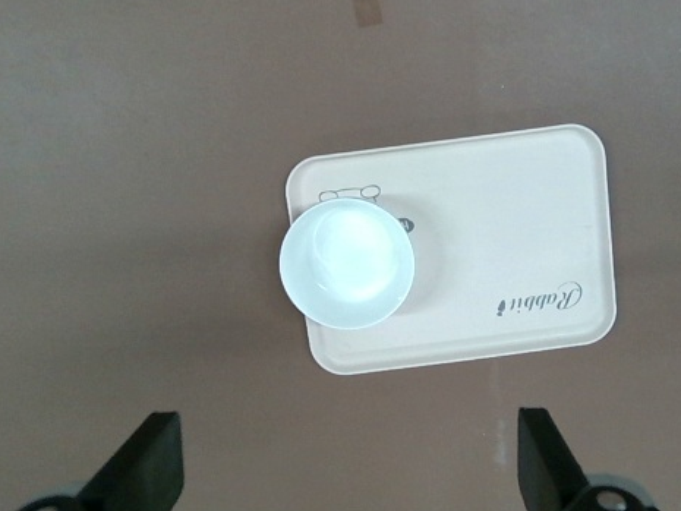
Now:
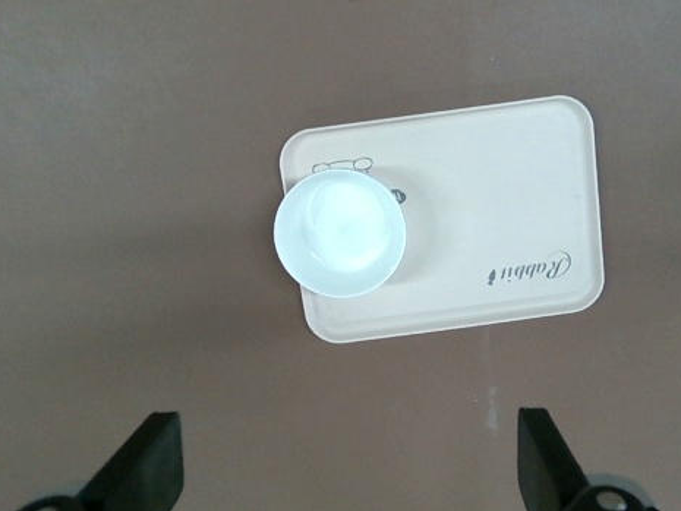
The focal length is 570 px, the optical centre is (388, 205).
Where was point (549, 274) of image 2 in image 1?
[560, 305]
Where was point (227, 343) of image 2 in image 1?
[230, 373]
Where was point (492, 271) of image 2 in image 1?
[502, 302]
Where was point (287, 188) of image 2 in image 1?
[293, 216]
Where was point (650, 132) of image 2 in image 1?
[663, 161]
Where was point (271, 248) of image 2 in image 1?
[276, 277]
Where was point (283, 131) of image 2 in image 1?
[290, 157]
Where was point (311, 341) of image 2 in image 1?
[315, 372]
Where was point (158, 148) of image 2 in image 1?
[163, 174]
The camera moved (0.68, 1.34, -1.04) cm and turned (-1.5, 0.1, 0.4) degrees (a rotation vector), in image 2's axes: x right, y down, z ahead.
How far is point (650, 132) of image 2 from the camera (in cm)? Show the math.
Same point in image 1: (663, 161)
Lens distortion: small
Without the rotation = (663, 161) rotated by (1.5, -0.1, -0.4) degrees = (662, 144)
Parallax in x = 662 - 650 = 12 px
Pixels from centre = 662 - 388 = 274 px
Depth = (focal length × move right - pixels from centre × move ahead) / parallax = (570 × 0.68 - 274 × (-1.04)) / 12 = (387.6 - (-284.96)) / 12 = 672.56 / 12 = 56.0 cm
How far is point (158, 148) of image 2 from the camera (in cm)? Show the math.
Same point in image 1: (163, 174)
Lens distortion: small
Without the rotation = (163, 174) rotated by (1.5, -0.1, -0.4) degrees = (161, 161)
Parallax in y = 161 - 148 = 13 px
Pixels from centre = 161 - 205 = -44 px
Depth = (focal length × move down - pixels from centre × move ahead) / parallax = (570 × 1.34 - (-44) × (-1.04)) / 13 = (763.8 - 45.76) / 13 = 718.04 / 13 = 55.2 cm
